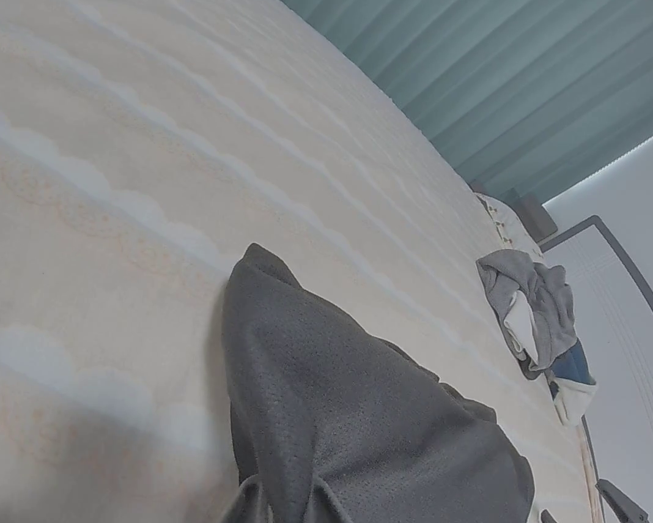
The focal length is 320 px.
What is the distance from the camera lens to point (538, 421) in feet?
1.47

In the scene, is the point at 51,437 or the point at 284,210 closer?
the point at 51,437

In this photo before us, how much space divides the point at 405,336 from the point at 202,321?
16.1cm

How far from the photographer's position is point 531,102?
1354 millimetres

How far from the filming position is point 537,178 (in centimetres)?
162.1

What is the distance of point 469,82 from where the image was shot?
4.428 feet

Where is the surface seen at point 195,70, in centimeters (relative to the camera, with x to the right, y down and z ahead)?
(-10.0, -15.9, 23.0)

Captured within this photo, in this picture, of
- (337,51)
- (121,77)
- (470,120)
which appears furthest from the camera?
(470,120)

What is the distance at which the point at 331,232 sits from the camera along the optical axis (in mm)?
231

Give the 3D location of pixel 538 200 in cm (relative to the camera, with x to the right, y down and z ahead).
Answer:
(122.0, -38.4, 169.2)

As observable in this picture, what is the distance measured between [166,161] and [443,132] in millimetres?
1630

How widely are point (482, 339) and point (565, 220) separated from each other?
5.193ft

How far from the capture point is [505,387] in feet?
1.21

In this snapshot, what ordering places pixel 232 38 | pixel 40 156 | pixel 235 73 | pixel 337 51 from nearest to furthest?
1. pixel 40 156
2. pixel 235 73
3. pixel 232 38
4. pixel 337 51

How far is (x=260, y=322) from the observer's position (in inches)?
4.38

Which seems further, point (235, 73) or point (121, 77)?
point (235, 73)

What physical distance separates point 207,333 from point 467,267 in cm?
48.0

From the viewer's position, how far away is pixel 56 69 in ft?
0.42

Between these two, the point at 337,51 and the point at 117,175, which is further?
the point at 337,51

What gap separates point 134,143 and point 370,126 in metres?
0.46

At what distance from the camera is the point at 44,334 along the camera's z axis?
0.07m

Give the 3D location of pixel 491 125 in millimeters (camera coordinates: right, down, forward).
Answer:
(816, -685, 1466)

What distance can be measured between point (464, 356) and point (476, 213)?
0.84 meters
